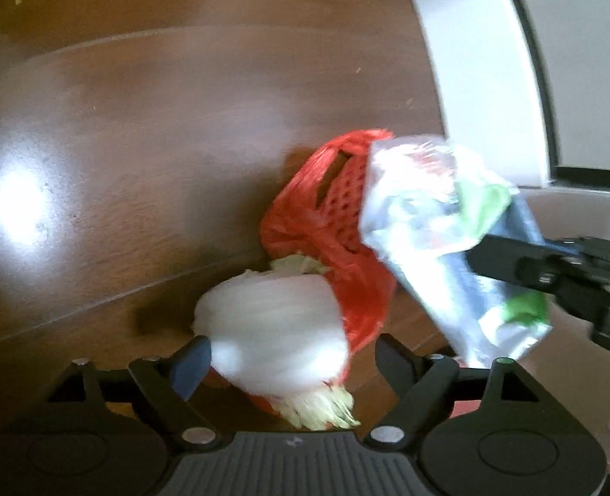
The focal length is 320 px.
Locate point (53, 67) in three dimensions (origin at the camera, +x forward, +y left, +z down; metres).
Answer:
(0.104, 0.125, -0.094)

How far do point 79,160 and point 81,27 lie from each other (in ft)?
0.256

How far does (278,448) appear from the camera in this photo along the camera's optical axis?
54 millimetres

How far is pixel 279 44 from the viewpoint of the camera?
0.563ft

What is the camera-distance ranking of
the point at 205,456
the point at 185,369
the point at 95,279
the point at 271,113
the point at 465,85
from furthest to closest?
the point at 465,85
the point at 271,113
the point at 95,279
the point at 185,369
the point at 205,456

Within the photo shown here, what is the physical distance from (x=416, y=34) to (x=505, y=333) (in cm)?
26.5

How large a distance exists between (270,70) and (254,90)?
0.060ft

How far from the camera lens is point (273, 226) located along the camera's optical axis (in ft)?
0.600

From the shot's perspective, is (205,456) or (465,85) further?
(465,85)

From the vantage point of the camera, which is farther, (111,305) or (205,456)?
(111,305)

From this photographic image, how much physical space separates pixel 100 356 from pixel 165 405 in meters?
0.108

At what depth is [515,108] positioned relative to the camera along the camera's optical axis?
22.5 cm

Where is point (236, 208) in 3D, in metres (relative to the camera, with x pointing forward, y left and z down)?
(0.176, 0.038, -0.022)

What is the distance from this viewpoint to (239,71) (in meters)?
0.161

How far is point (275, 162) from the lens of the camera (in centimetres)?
18.5

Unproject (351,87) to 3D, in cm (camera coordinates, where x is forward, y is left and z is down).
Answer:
(20.7, -3.3, -11.4)

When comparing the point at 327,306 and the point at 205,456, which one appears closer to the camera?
the point at 205,456

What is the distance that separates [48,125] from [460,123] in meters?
0.335

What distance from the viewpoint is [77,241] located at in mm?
129

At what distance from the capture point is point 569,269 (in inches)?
4.21

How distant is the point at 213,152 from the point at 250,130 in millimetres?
25

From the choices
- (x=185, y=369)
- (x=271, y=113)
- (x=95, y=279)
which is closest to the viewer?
(x=185, y=369)

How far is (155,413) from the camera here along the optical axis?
0.215ft
